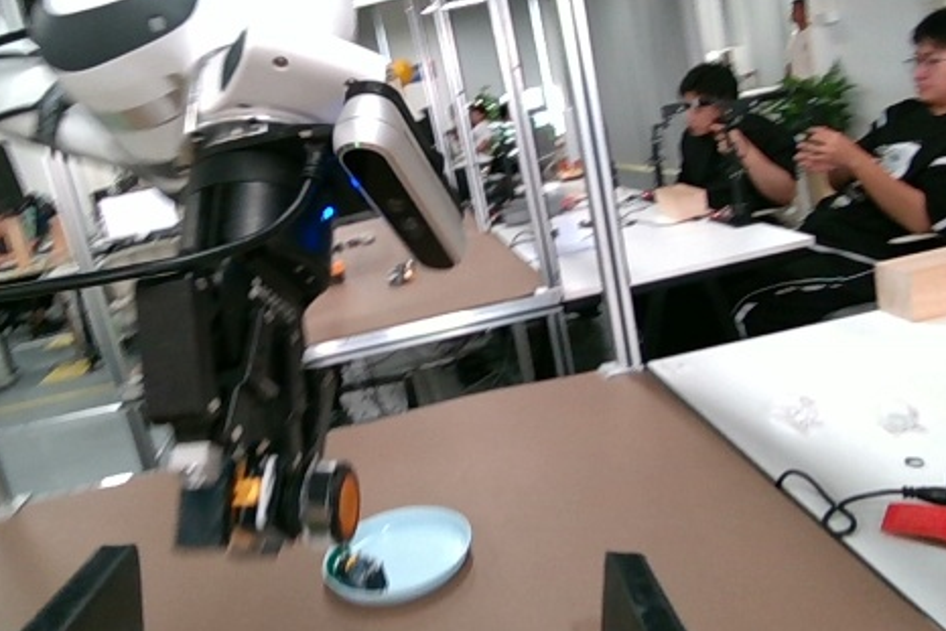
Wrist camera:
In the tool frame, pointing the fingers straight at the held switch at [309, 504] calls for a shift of 0.05 metres left and 0.07 metres down.
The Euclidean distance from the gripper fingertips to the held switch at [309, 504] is 0.23 metres.
